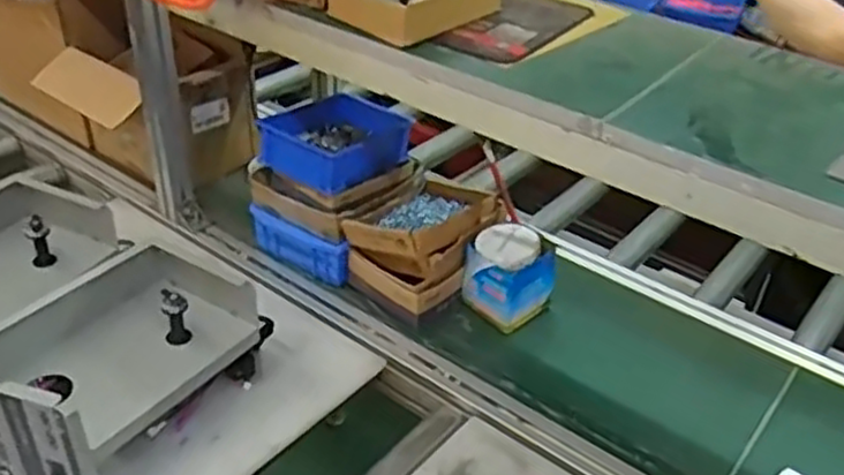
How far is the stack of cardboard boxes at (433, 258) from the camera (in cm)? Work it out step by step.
Opposite edges: (350, 283), (504, 207)
True span ≈ 24.4 cm
Apparent span = √((504 − 350)² + (283 − 207)²) = 172 px
Focal length ≈ 810 px
Distance = focal length × true span / apparent span = 810 × 24.4 / 172 = 114.9 cm
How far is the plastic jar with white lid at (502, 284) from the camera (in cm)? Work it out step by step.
Opposite edges: (509, 221), (509, 333)
True span ≈ 15.3 cm
Apparent span = 333 − 221 = 112 px
Distance = focal length × true span / apparent span = 810 × 15.3 / 112 = 110.7 cm
